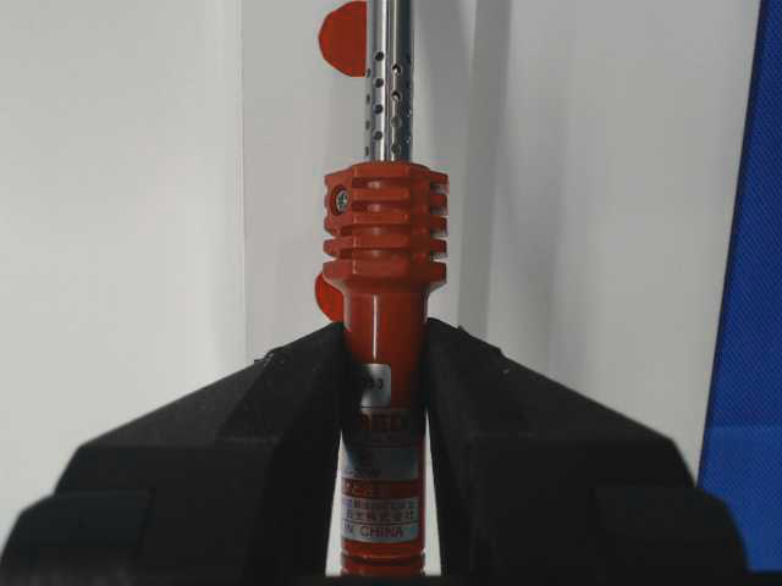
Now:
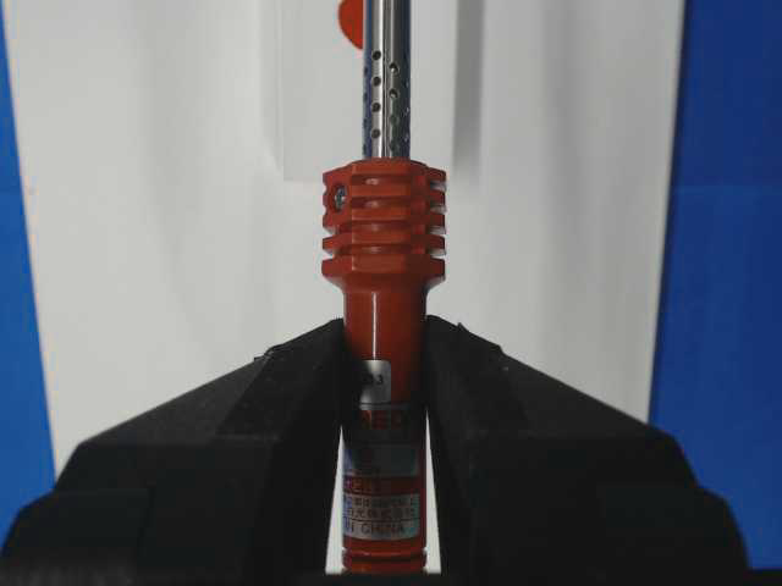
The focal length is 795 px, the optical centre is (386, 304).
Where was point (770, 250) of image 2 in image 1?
out of view
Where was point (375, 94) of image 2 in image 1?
moved
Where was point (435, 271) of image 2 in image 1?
moved
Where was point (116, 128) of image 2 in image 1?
[55, 353]
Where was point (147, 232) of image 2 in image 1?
hidden
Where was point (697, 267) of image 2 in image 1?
[735, 484]
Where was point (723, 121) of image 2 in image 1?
[773, 327]
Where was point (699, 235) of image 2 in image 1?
[739, 449]
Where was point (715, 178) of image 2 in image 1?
[761, 389]
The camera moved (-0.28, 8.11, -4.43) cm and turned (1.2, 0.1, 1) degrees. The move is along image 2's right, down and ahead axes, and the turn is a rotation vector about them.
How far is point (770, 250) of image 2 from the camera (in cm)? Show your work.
In image 1: out of view, so can't triangulate
Estimated depth ≈ 32.2 cm
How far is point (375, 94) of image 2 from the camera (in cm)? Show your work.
In image 1: it moved, so can't triangulate
Estimated depth ≈ 15.3 cm
